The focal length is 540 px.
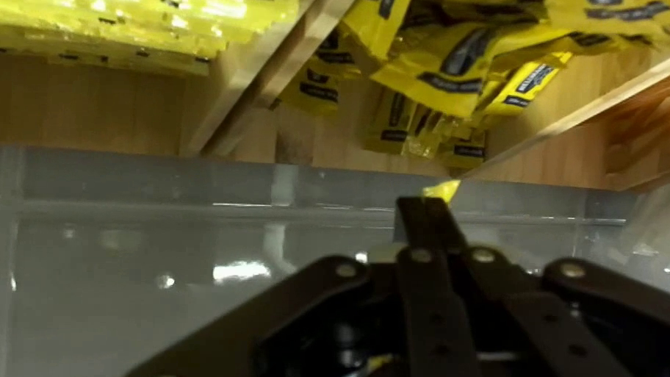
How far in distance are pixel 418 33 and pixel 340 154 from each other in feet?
0.427

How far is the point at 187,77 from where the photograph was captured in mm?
247

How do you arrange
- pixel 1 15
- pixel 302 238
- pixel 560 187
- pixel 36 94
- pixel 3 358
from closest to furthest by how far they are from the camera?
pixel 1 15 → pixel 36 94 → pixel 3 358 → pixel 302 238 → pixel 560 187

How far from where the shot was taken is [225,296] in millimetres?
300

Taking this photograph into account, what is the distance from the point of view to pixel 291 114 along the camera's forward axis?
279mm

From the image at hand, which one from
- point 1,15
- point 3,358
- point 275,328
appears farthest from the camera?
point 3,358

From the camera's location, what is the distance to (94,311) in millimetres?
264

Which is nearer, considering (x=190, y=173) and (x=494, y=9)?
(x=494, y=9)

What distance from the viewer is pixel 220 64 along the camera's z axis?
8.08 inches

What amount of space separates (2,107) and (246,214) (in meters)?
0.129

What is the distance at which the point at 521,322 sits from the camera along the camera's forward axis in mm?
97

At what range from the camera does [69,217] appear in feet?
0.829

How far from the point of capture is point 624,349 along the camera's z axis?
0.367 feet

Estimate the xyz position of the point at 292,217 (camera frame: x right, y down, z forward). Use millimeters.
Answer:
(-25, 17, 316)

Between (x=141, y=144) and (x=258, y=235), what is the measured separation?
0.089 m

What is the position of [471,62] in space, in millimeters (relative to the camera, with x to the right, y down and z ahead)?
(39, -36, 155)

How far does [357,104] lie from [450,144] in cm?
7.0

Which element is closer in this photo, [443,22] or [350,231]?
[443,22]

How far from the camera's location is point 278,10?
159mm

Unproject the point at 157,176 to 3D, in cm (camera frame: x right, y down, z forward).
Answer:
(-9.0, -0.6, 27.1)

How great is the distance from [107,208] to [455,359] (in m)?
0.218

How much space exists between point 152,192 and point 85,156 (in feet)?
0.118

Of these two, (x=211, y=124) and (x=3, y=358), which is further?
(x=3, y=358)
